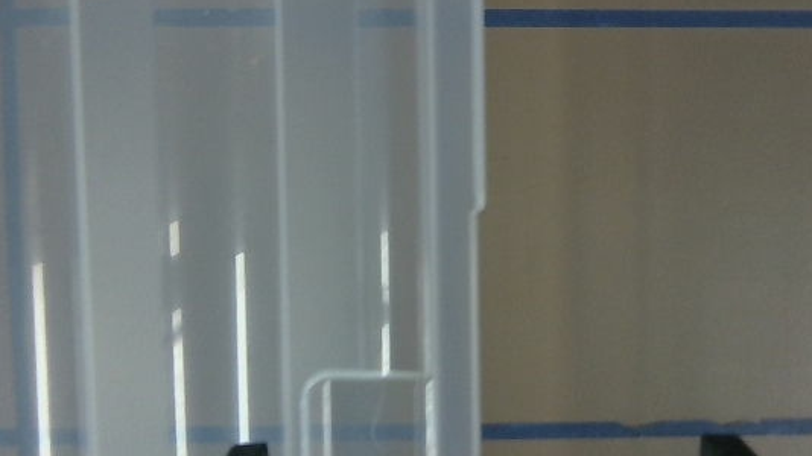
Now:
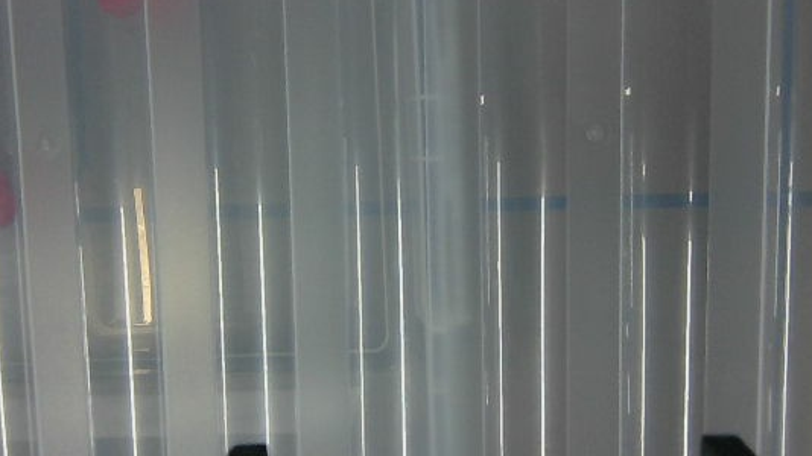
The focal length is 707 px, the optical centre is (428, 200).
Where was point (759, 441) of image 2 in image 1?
out of view
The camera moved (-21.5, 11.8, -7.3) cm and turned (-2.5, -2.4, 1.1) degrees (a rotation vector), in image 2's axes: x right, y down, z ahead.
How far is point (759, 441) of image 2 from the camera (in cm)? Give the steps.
In image 1: out of view, so can't triangulate
Depth: about 31.4 cm
